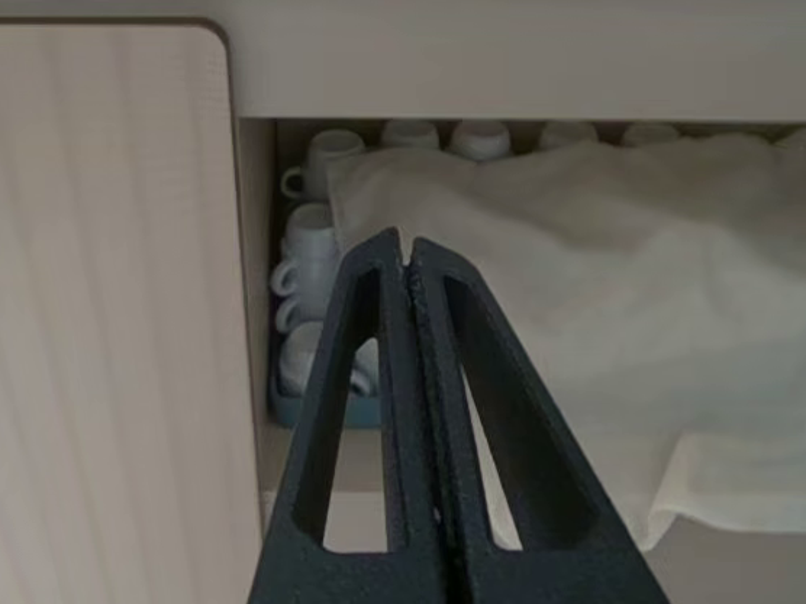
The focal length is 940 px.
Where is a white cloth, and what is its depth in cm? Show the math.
Pixel: (796, 304)
Opposite edges: (707, 137), (728, 528)
Size in the image = sqrt((728 - 707)^2 + (528 - 137)^2) = 392 px
Actual size: about 38.9 cm
Depth = focal length * actual size / size in the image = 940 * 38.9 / 392 = 93.3 cm
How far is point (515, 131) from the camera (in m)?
1.010
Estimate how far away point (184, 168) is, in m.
0.655
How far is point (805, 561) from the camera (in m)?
0.934
